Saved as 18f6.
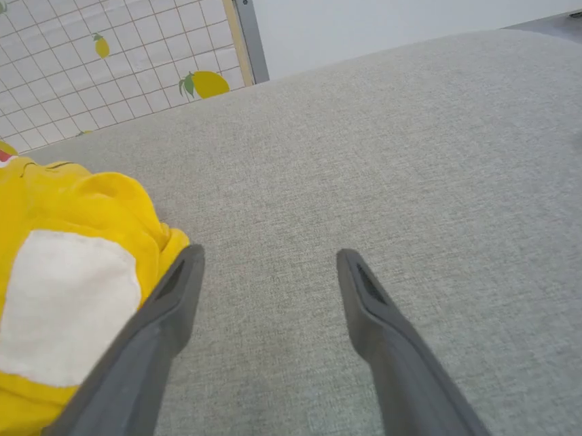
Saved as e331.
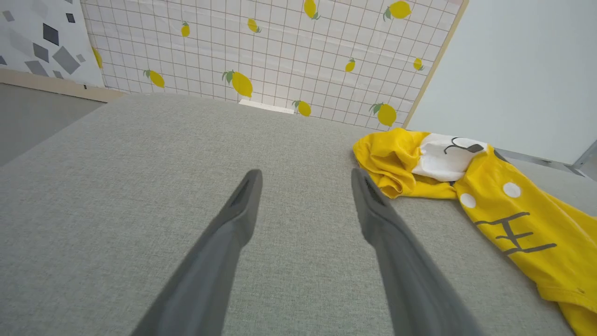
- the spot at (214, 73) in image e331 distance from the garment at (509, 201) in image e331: 90 cm
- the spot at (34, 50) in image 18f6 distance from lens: 67 cm
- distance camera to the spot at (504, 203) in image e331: 24 cm
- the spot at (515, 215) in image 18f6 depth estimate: 17 cm
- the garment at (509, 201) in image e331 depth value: 24 cm
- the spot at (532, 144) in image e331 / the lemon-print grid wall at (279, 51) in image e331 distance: 138 cm
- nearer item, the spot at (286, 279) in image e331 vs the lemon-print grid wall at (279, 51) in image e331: the spot at (286, 279) in image e331
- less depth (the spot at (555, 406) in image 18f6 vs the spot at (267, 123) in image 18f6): the spot at (555, 406) in image 18f6
